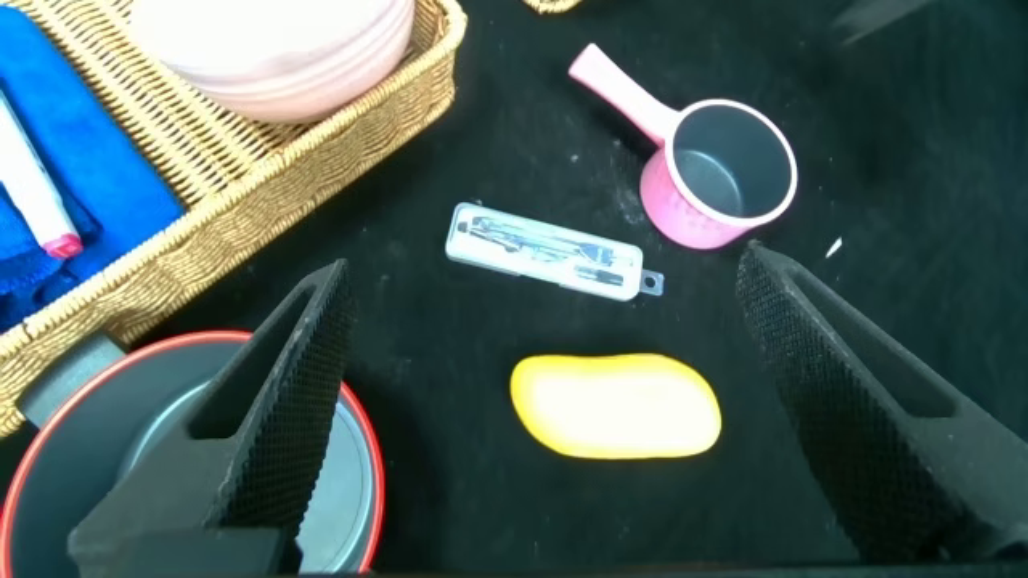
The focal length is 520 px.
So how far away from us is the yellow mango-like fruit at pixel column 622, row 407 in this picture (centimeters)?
about 27.5cm
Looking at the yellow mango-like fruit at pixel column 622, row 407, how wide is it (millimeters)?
about 54mm
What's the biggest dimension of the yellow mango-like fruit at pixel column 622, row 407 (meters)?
about 0.112m
